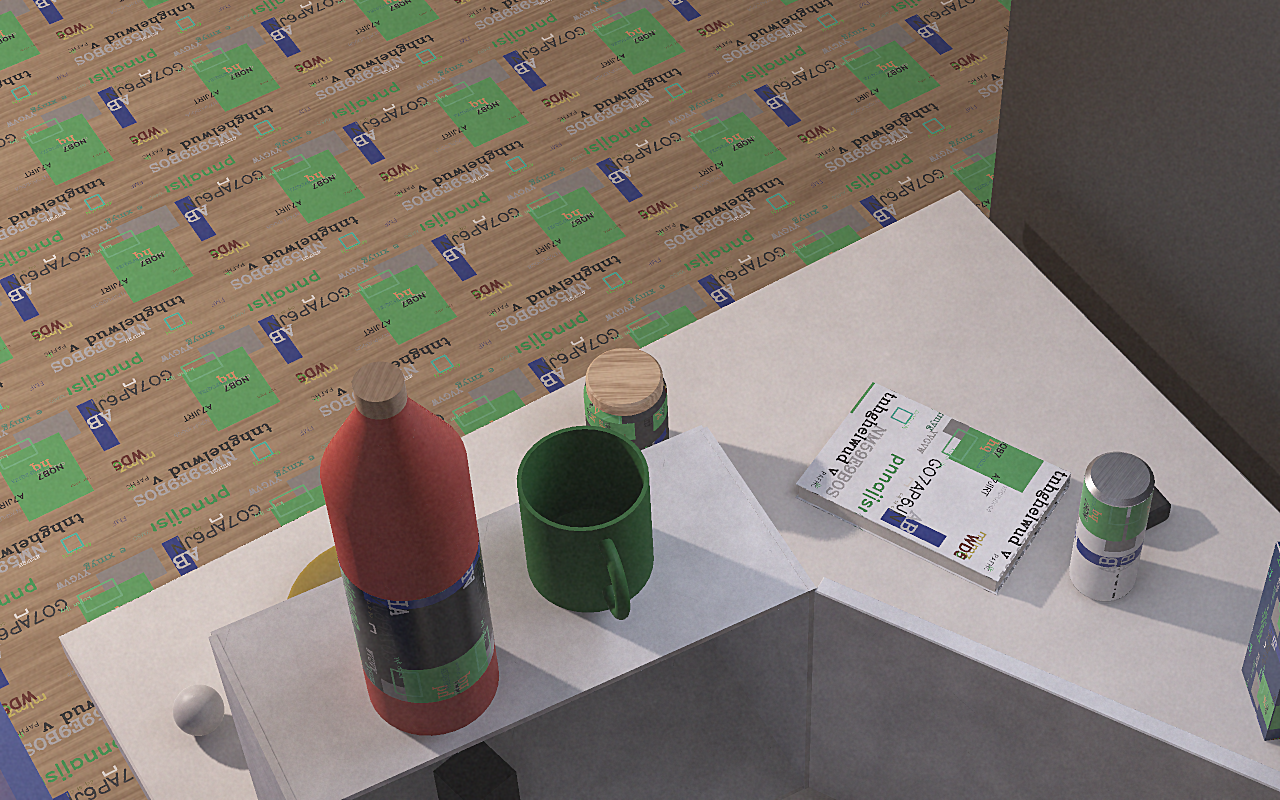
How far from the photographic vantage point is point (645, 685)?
1970mm

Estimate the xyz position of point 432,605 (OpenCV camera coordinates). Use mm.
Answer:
(-127, 125, 1536)

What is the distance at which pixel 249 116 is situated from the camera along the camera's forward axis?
3.40 meters

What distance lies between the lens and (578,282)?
125.49 inches

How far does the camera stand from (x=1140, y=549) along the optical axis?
6.472 feet

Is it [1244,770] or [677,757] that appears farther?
[677,757]

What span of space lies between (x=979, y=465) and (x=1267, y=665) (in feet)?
1.00

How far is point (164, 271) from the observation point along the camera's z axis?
10.585 ft

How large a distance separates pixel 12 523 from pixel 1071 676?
1.48m

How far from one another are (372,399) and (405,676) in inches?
9.56

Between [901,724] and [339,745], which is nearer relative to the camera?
[339,745]

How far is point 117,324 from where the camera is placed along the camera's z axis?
10.406ft

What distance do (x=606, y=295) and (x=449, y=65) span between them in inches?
18.93

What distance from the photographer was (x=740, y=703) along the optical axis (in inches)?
77.02

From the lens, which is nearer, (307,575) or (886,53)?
(307,575)

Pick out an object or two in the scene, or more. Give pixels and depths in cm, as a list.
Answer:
- mug (586, 495): 174.2 cm
- book (934, 487): 206.4 cm

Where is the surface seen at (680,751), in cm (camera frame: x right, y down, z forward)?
(3.1, 27.0, 193.1)

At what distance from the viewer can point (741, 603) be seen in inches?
67.09
